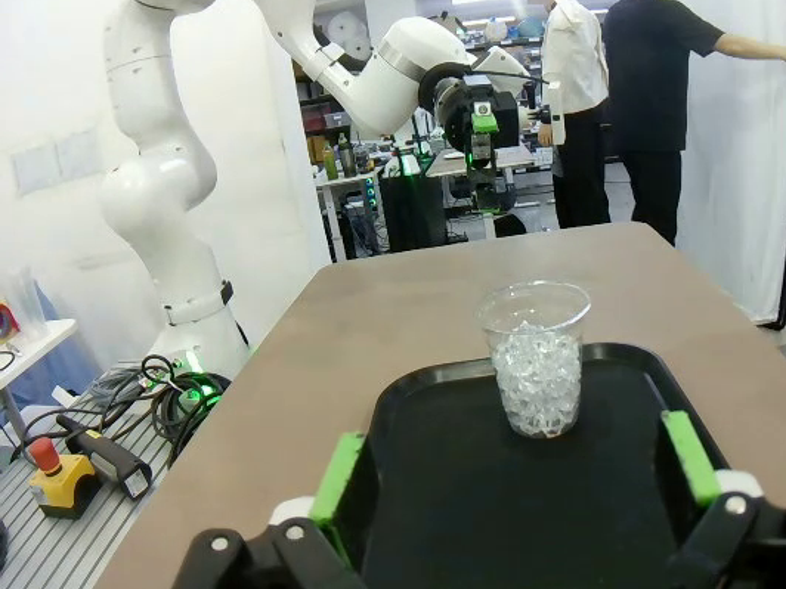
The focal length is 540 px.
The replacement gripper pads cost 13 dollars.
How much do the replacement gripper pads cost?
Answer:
The replacement gripper pads cost 13 dollars.
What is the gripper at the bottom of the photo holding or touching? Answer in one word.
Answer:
Tray
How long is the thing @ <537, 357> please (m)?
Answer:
0.122 m
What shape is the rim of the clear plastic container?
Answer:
Round
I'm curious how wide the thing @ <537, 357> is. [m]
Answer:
0.067 m
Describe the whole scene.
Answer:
A brown table stands in a lab-like room, with a clear container of shiny transparent pieces on a black surface near the gripper. A white robot arm reaches over from the left, with cables and a red and yellow button device near its base. Two people in dark trousers stand in the background near shelves and cluttered workbenches.
